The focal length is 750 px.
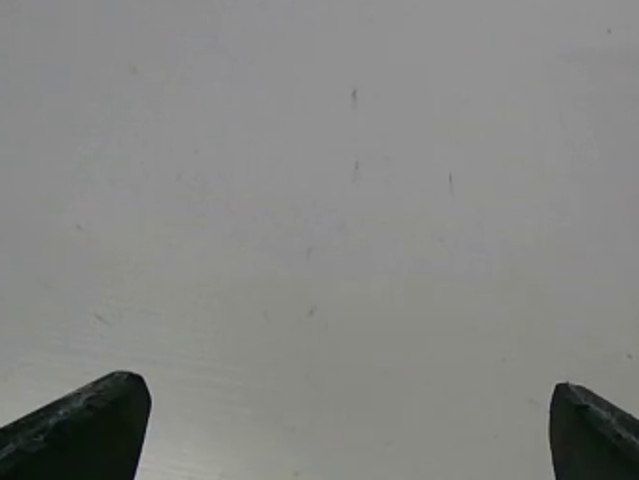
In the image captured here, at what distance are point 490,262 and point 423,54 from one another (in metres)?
0.163

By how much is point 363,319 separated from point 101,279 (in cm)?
14.9

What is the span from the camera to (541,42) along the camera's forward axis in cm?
55.7

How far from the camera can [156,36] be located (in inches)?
19.73

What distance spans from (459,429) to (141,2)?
1.119 feet

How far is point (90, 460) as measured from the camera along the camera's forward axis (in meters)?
0.123

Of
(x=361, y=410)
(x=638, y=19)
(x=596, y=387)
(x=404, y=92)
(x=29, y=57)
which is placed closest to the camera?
(x=361, y=410)

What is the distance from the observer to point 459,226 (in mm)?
474

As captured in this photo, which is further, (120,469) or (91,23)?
(91,23)

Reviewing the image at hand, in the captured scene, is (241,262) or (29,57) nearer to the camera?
(241,262)

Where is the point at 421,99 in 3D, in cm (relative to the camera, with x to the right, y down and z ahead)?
(7.0, -9.4, 51.4)

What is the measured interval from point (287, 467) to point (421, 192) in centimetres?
19.5

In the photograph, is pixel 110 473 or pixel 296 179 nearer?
pixel 110 473

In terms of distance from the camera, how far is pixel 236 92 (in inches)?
19.36

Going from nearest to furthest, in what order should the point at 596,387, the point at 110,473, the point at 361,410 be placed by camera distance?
1. the point at 110,473
2. the point at 361,410
3. the point at 596,387

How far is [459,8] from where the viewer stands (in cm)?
55.9

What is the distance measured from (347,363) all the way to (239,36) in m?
0.233

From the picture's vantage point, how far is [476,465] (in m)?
0.407

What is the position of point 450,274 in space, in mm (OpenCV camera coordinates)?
(81, 21, 457)

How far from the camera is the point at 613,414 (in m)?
0.115

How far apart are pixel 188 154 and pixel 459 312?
190mm

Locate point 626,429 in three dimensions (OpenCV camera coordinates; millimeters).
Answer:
(46, 29, 107)

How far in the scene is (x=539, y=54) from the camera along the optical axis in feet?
1.811
